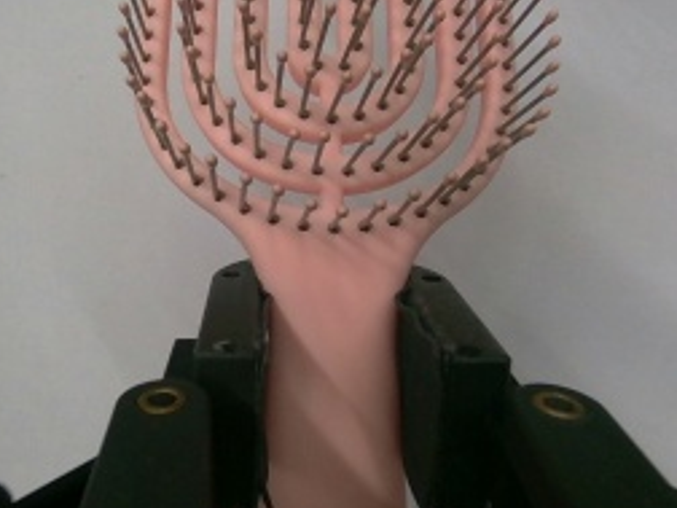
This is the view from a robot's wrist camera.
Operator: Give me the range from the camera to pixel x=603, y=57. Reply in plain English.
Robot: It's 21.5 cm away.
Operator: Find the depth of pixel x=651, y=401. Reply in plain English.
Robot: About 16.0 cm.
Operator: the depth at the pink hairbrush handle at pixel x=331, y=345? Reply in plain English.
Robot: Looks like 8.6 cm.
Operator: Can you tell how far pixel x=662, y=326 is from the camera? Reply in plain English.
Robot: Maybe 17.0 cm.
